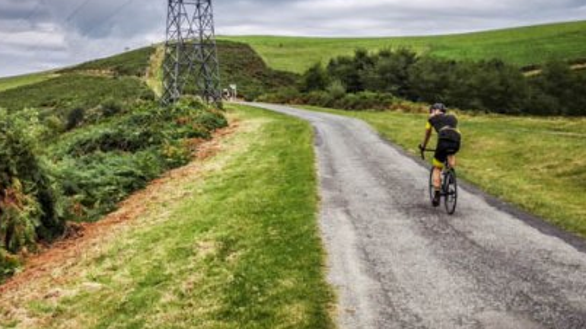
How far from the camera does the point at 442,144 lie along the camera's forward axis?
13.2m

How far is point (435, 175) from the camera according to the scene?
13337mm

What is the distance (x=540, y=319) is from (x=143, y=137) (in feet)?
67.9

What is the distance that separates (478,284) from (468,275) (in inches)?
14.7

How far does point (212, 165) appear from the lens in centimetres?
1970

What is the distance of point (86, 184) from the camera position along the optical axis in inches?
670

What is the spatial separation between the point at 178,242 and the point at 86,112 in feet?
122

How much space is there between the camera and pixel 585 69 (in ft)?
257

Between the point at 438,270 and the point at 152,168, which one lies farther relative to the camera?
the point at 152,168

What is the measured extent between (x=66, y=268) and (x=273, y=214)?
4.68 metres

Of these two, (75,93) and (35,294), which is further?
(75,93)

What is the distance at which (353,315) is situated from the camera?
7235 mm

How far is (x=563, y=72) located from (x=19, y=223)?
260 ft

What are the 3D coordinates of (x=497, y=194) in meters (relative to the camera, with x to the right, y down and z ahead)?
(5.52, 0.79, 14.89)

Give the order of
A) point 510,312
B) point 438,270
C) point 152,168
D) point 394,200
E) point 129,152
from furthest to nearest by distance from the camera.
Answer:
1. point 129,152
2. point 152,168
3. point 394,200
4. point 438,270
5. point 510,312

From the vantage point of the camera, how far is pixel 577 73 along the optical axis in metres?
77.0

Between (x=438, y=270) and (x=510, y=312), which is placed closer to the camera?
(x=510, y=312)

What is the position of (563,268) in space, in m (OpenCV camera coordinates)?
(4.35, 1.68, 9.02)

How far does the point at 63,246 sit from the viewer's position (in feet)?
41.2

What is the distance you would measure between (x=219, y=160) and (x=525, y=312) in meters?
14.5

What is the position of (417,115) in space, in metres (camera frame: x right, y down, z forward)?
(8.91, -3.57, 38.82)

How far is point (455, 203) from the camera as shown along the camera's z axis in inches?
498

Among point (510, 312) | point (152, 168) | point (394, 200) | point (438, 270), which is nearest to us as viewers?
point (510, 312)
